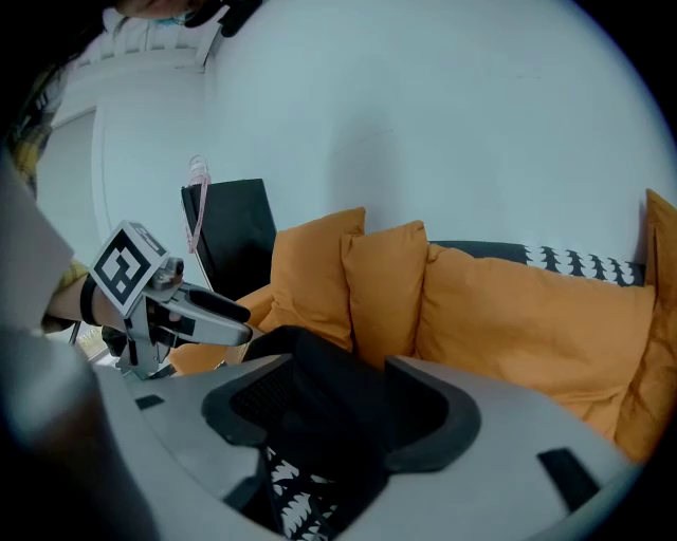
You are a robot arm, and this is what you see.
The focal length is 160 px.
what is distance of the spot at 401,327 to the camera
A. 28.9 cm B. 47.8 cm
A

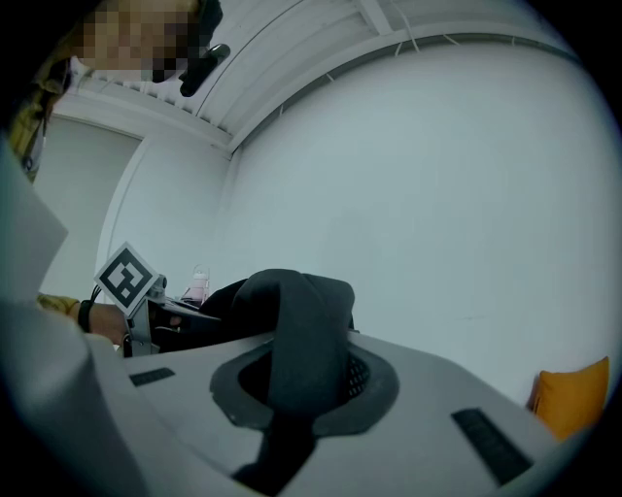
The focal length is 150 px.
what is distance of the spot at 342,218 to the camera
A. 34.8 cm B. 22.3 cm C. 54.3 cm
C

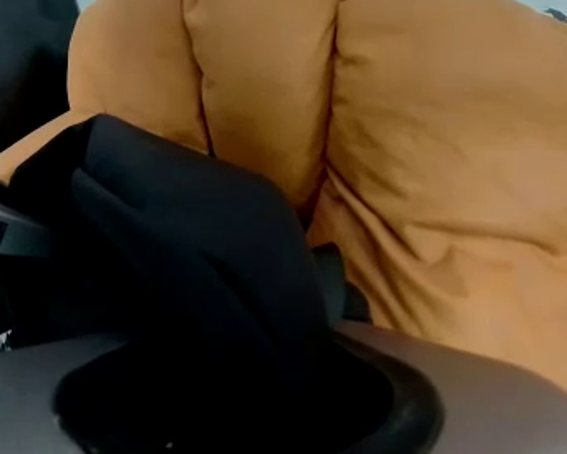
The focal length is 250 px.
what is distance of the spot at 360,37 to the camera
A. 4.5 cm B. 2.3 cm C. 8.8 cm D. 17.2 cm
D

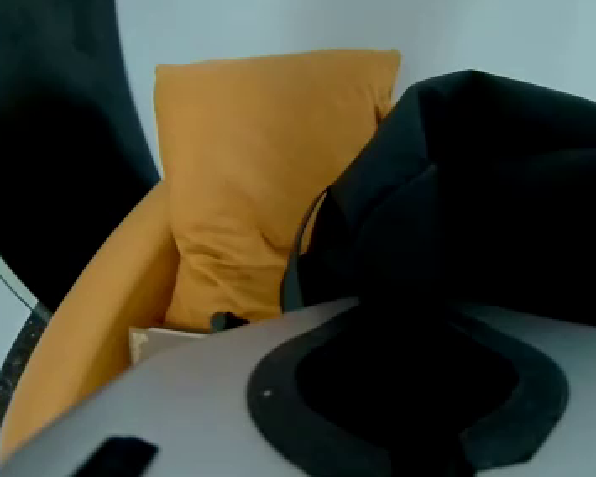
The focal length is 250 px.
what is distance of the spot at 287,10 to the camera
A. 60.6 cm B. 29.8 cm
B

